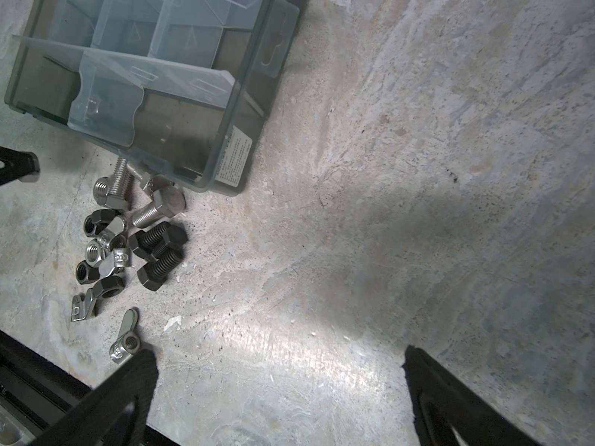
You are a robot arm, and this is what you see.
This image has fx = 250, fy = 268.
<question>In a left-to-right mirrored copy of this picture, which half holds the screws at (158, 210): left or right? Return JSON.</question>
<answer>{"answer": "right"}</answer>
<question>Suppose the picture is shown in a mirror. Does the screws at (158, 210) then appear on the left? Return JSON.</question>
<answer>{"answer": "no"}</answer>
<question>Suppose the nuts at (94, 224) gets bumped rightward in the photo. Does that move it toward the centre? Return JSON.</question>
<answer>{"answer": "yes"}</answer>
